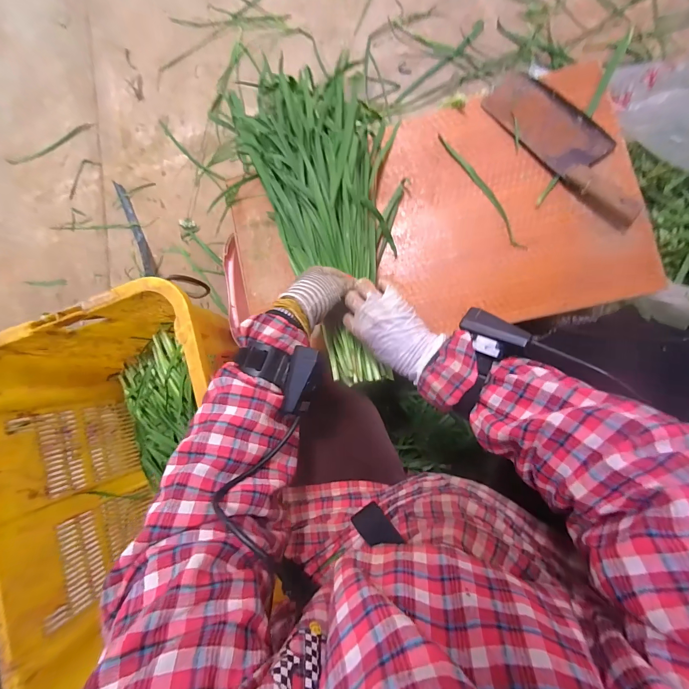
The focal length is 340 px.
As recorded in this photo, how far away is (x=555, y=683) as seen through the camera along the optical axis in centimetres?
16.7

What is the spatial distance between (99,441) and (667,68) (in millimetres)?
1409

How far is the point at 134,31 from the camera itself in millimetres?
1014

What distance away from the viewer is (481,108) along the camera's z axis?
524 mm

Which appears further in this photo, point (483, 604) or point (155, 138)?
point (155, 138)

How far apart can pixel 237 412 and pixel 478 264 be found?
1.346ft

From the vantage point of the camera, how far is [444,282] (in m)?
0.527

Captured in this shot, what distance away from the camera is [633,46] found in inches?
30.99

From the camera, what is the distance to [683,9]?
29.58 inches

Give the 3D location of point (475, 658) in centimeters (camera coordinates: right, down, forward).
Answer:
(7.4, 17.9, 19.2)

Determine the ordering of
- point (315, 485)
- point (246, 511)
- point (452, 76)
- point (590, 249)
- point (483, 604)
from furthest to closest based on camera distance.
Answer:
point (452, 76) > point (590, 249) > point (315, 485) > point (246, 511) > point (483, 604)

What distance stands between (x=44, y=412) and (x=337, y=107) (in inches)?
33.90

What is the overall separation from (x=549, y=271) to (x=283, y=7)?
1.040 metres

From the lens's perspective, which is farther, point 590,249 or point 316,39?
point 316,39

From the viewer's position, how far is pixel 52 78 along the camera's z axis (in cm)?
106.2

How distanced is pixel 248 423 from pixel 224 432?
22 millimetres

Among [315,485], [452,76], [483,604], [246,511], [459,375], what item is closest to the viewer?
[483,604]

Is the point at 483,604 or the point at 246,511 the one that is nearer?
the point at 483,604

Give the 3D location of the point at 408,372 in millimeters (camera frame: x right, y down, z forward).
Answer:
(74, 32, 388)

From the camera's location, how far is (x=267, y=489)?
306 millimetres

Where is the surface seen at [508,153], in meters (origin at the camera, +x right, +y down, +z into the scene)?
(0.250, -0.292, 0.513)

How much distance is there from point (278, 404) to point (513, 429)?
21.9cm

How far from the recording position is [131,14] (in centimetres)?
102.3
